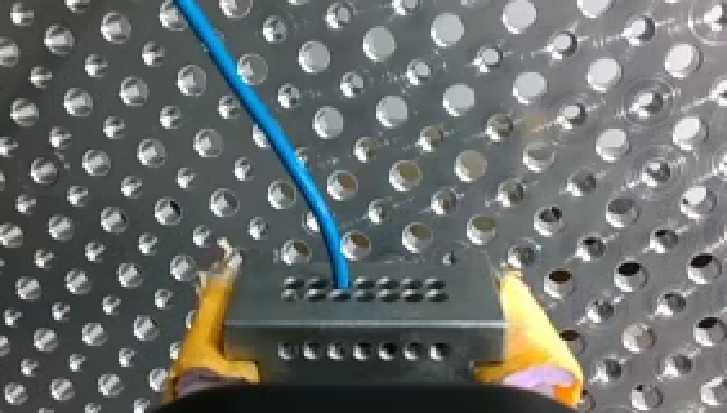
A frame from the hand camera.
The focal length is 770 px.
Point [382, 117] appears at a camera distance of 23.1 centimetres.
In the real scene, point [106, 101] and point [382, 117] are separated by 8.9 centimetres, point to point.
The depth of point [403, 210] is 23.8 centimetres.
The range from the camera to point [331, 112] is 23.3 centimetres.
